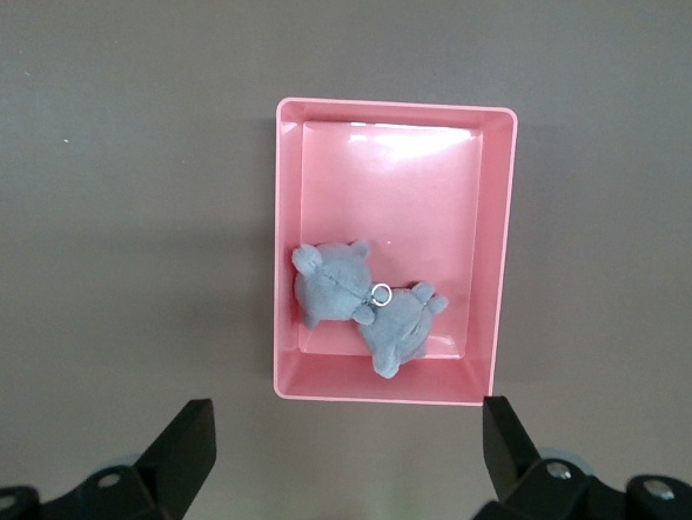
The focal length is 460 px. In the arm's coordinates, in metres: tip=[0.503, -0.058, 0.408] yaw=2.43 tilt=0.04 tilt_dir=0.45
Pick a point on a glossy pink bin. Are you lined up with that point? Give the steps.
Glossy pink bin: pixel (496, 251)
Going straight down, the gripper lands at: (371, 237)
Offset right in the image ≈ 0.138 m
Offset up in the image ≈ -0.005 m
Image right, in the arm's axes = (cos(yaw), sin(yaw)) = (cos(2.43), sin(2.43)) = (-0.757, 0.653)
Image up, in the arm's axes = (-sin(yaw), cos(yaw)) = (-0.653, -0.757)
Move = offset right * image right + offset up * image up = 0.138 * (-0.757, 0.653) + (-0.005) * (-0.653, -0.757) = (-0.101, 0.094) m
Goal = tip + move = (0.503, -0.058) + (-0.101, 0.094) = (0.402, 0.036) m
Length of the move = sqrt((-0.101)^2 + 0.094^2) = 0.138 m
Lined up (within 0.02 m)? 0.138 >= 0.02, so no
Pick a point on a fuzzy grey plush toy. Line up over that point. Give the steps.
Fuzzy grey plush toy: pixel (362, 310)
Going straight down, the gripper lands at: (371, 237)
Offset right in the image ≈ -0.011 m
Offset up in the image ≈ -0.074 m
Image right, in the arm's axes = (cos(yaw), sin(yaw)) = (cos(2.43), sin(2.43)) = (-0.757, 0.653)
Image up, in the arm's axes = (-sin(yaw), cos(yaw)) = (-0.653, -0.757)
Move = offset right * image right + offset up * image up = -0.011 * (-0.757, 0.653) + (-0.074) * (-0.653, -0.757) = (0.057, 0.049) m
Goal = tip + move = (0.503, -0.058) + (0.057, 0.049) = (0.560, -0.009) m
Length of the move = sqrt(0.057^2 + 0.049^2) = 0.075 m
Lined up already (within 0.02 m)? 0.075 >= 0.02, so no
